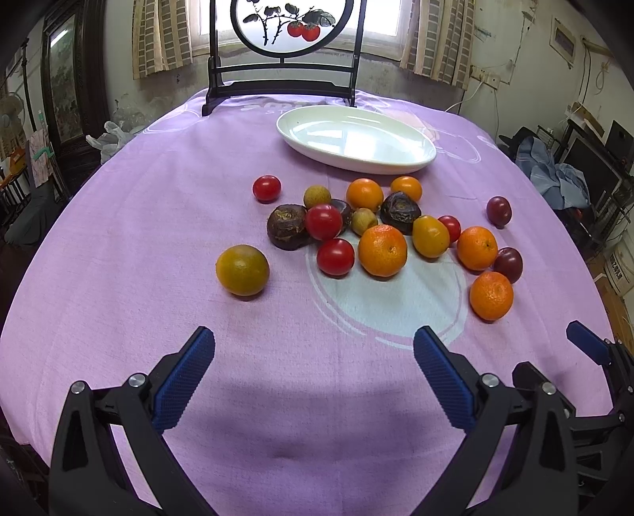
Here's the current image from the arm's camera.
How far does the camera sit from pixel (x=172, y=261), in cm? 20
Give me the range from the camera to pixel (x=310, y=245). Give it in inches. 9
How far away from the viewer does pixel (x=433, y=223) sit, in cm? 21
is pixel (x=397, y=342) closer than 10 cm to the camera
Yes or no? No
